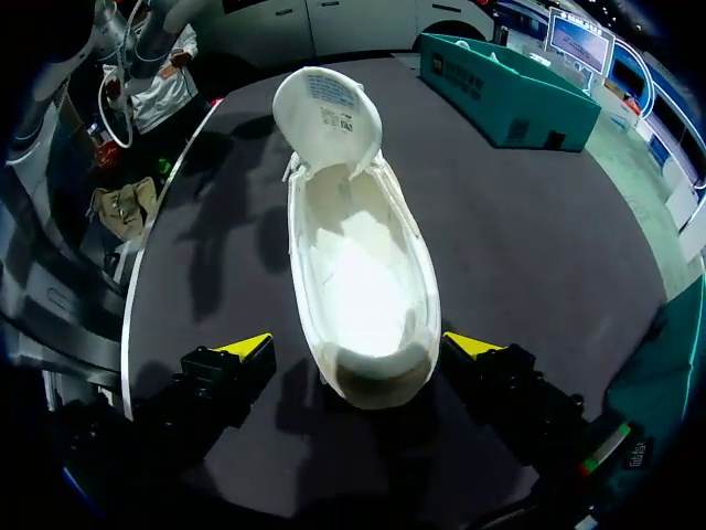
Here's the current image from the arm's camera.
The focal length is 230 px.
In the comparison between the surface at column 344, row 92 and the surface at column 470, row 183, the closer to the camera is the surface at column 344, row 92.
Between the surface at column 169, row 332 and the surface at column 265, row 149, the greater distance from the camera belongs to the surface at column 265, row 149.
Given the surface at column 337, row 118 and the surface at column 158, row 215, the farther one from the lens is the surface at column 158, row 215.
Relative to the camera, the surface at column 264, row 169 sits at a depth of thirteen inches.
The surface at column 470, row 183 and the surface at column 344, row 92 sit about nine inches from each other.
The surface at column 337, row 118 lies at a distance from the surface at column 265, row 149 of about eleven inches.
